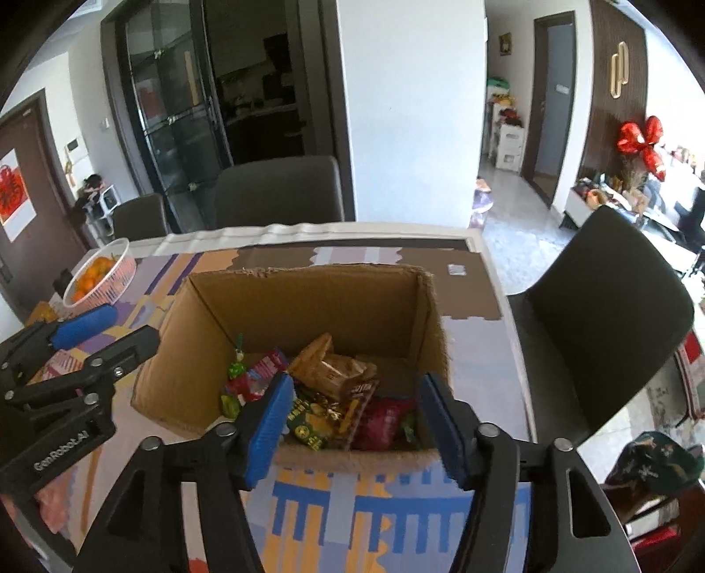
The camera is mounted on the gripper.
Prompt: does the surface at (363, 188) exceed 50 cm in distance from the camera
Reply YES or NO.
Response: YES

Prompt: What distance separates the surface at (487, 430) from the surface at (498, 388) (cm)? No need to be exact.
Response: 26 cm

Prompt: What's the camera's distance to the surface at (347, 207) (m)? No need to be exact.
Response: 1.33 m

